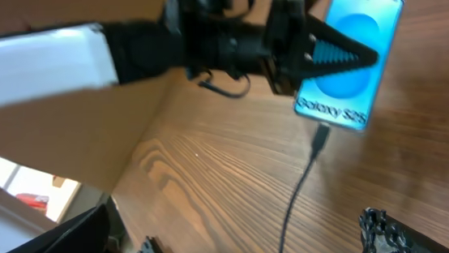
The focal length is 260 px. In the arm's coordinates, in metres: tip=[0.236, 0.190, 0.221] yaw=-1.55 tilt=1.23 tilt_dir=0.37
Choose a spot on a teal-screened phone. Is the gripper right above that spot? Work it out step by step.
Teal-screened phone: at (348, 96)
Where the gripper would land: below the image
Error right in the image ≈ 0.019 m
Error up in the image ≈ 0.140 m
Image right, in the arm's axes = (cos(yaw), sin(yaw)) = (cos(-1.55), sin(-1.55)) = (0.021, -1.000)
Image up, in the arm's axes = (-sin(yaw), cos(yaw)) = (1.000, 0.021)
Move = error right × image right + error up × image up = 0.019 × (0.021, -1.000) + 0.140 × (1.000, 0.021) = (0.140, -0.016) m
Target = tip + move = (0.236, 0.190) + (0.140, -0.016) = (0.376, 0.174) m
Distance to move = √(0.140² + (-0.016)²) = 0.141 m
Lined up (within 0.02 m)? 0.141 ≥ 0.02, so no
